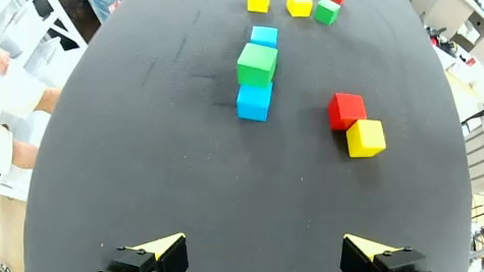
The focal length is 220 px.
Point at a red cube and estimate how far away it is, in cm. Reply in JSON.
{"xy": [347, 109], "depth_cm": 20.1}
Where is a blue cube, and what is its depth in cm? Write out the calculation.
Location: (255, 99)
Edge pixels: (236, 101), (270, 101)
Size in the image = 270 - 236 = 34 px
Actual size ~ 3.1 cm
Distance = focal length * actual size / size in the image = 220 * 3.1 / 34 = 20.1 cm
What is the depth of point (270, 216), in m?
0.195
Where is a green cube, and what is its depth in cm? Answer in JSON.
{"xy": [257, 62], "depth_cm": 17.5}
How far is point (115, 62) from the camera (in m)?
0.241
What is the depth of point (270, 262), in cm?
18.2
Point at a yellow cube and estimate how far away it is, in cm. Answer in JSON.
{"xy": [366, 137], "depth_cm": 19.2}
